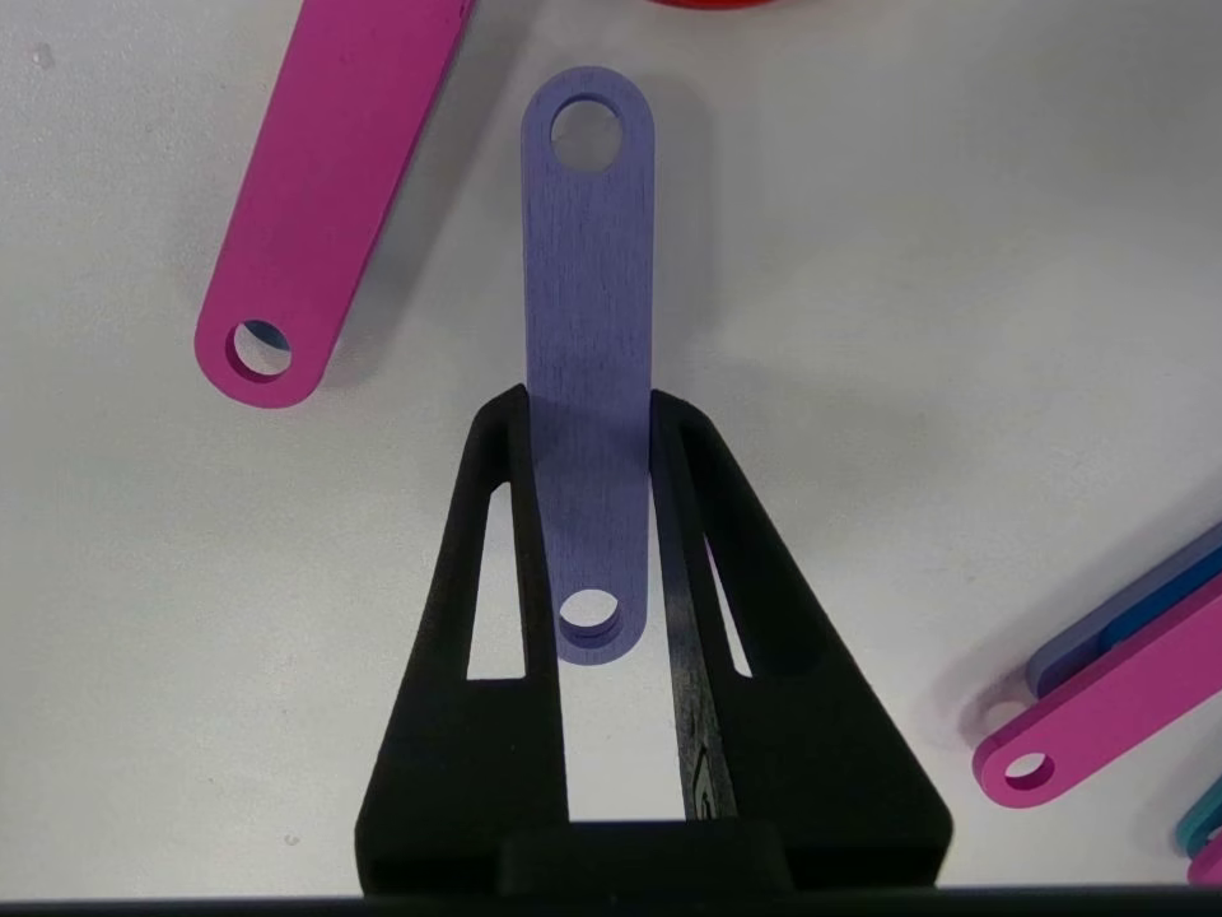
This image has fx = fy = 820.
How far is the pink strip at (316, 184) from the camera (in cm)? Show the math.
Real size ≈ 2.0 cm
Endpoints: (251, 158), (386, 213)
Size in the image = √((386 - 251)² + (213 - 158)²) = 146 px
Distance from the camera = focal length · real size / size in the image = 820 · 2.0 / 146 = 11.2 cm
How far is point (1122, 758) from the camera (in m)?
0.172
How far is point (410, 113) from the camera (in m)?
0.113
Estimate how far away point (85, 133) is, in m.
0.121
